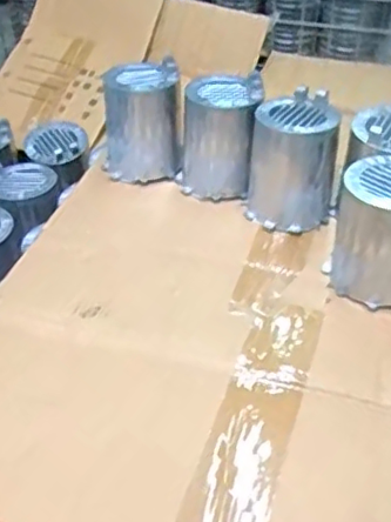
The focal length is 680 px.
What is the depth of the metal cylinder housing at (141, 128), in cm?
79.4
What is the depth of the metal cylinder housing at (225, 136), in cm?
76.8
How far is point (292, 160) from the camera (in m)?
0.68
